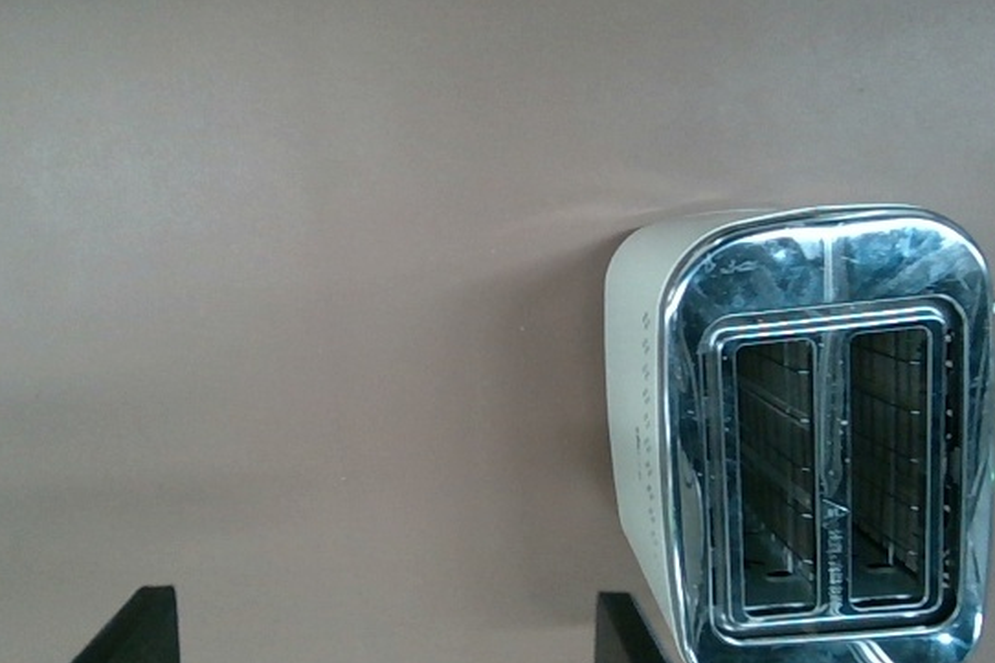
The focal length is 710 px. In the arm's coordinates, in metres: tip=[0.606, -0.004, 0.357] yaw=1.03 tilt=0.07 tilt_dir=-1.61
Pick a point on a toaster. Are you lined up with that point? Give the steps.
Toaster: pixel (799, 355)
Going straight down, the gripper lands at: (452, 355)
Gap right in the picture: about 0.173 m
Gap up in the picture: about 0.027 m
Picture right, in the arm's axes = (cos(yaw), sin(yaw)) = (cos(1.03), sin(1.03)) = (0.515, 0.857)
Picture up, in the arm's axes = (-sin(yaw), cos(yaw)) = (-0.857, 0.515)
Move = gap right * picture right + gap up * picture up = 0.173 * (0.515, 0.857) + 0.027 * (-0.857, 0.515) = (0.066, 0.162) m
Target = tip + move = (0.606, -0.004) + (0.066, 0.162) = (0.672, 0.158) m
Length of the move = sqrt(0.066^2 + 0.162^2) = 0.175 m
Lined up (within 0.02 m)? 0.175 >= 0.02, so no
